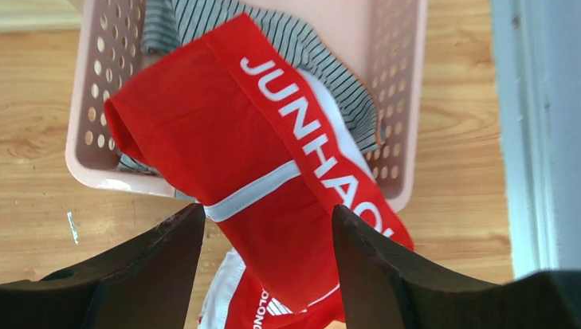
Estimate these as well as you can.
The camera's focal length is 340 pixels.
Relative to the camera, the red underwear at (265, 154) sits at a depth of 179 mm.
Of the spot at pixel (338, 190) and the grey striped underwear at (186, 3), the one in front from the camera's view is the spot at pixel (338, 190).
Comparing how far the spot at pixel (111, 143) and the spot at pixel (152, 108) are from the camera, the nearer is the spot at pixel (152, 108).
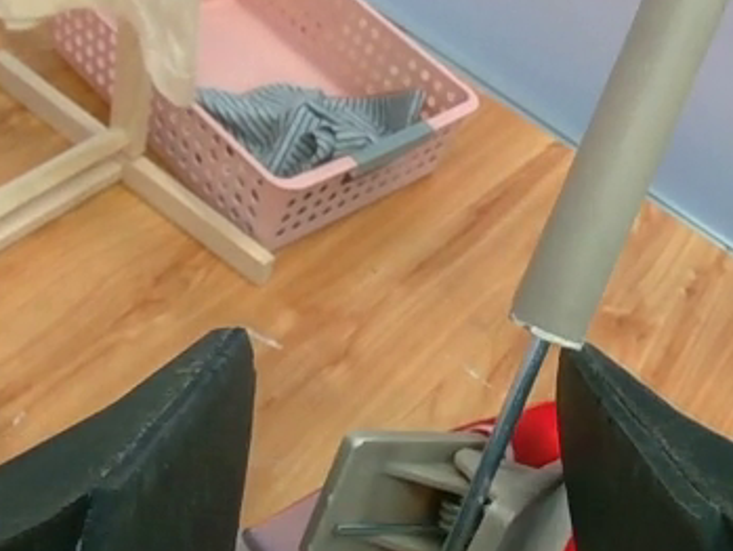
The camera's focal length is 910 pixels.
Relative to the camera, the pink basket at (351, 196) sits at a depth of 655 mm.
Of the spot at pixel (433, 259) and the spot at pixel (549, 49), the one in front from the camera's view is the spot at pixel (433, 259).
